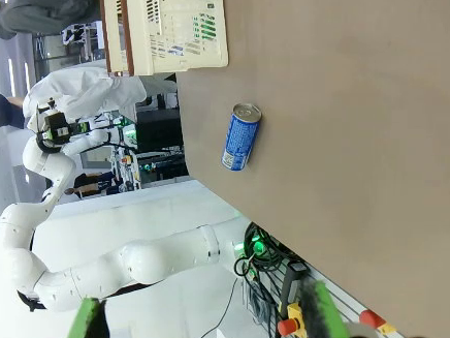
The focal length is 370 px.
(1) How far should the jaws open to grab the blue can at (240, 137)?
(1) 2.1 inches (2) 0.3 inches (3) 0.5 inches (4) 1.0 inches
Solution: 1
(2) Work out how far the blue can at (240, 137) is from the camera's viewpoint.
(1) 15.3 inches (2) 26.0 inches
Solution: 2
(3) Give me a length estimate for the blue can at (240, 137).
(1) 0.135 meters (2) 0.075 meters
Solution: 1
